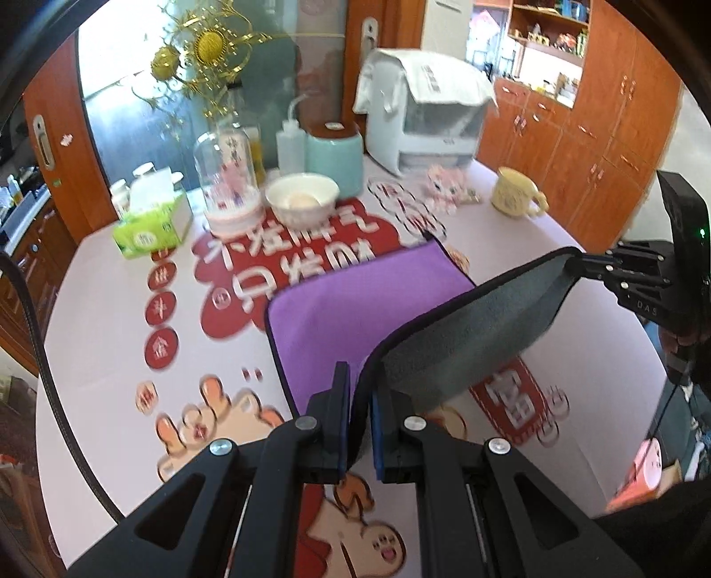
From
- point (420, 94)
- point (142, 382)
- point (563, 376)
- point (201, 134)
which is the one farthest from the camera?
point (201, 134)

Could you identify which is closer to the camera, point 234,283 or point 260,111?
point 234,283

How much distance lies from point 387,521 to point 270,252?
0.378m

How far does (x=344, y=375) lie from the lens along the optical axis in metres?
0.111

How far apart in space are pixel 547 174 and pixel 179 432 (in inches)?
88.71

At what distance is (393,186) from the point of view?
0.540m

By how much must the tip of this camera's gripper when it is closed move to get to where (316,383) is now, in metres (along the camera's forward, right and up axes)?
(0.142, -0.039, -0.050)

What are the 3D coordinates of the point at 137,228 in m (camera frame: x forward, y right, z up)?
(0.338, -0.361, 0.121)

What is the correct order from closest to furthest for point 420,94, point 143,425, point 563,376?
1. point 143,425
2. point 563,376
3. point 420,94

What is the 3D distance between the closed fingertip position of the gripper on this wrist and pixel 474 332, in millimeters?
85

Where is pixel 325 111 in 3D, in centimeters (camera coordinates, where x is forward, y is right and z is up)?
(53.2, -6.8, 44.8)

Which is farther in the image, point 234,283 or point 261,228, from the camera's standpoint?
point 261,228

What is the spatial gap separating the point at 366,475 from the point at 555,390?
0.267 metres

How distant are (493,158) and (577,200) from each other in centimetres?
80.1

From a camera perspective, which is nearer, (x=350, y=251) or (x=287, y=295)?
(x=287, y=295)

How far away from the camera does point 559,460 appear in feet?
0.718

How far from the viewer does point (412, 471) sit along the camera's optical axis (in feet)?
0.216

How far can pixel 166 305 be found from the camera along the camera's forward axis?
1.052 feet

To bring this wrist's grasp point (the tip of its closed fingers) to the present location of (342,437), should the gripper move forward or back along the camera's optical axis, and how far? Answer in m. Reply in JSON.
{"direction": "back", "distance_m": 0.054}

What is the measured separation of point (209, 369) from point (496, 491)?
0.302m

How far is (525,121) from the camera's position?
1382 millimetres

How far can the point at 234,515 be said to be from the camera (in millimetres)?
51

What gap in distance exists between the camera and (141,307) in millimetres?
313

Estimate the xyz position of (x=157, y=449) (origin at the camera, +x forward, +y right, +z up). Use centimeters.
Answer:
(20.6, -21.2, -16.0)

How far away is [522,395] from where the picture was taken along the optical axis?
0.904 feet

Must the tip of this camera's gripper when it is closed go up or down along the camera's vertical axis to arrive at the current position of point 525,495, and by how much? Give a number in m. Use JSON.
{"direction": "down", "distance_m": 0.017}

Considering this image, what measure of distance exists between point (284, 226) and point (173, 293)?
0.688 ft
